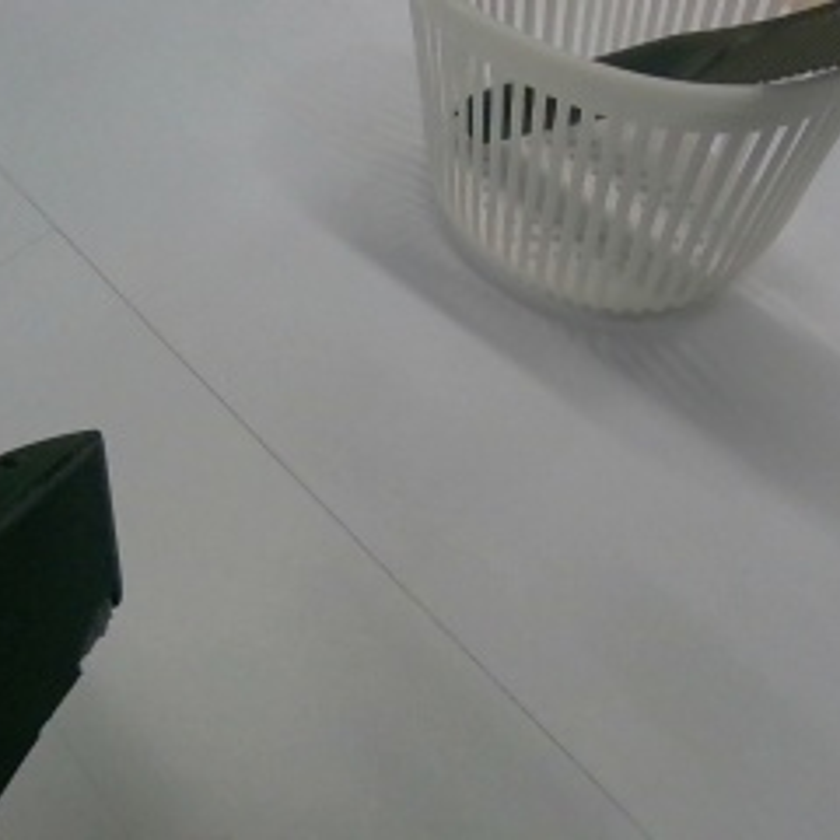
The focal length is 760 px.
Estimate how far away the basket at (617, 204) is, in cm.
22.6
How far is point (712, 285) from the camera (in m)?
0.244
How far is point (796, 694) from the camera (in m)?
0.196
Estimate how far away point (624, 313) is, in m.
0.257
